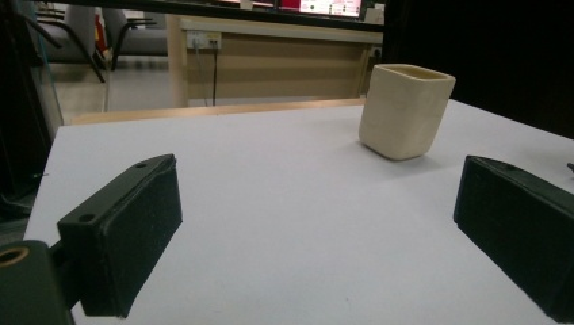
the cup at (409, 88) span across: 9.8 centimetres.
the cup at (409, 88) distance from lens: 33.6 centimetres.
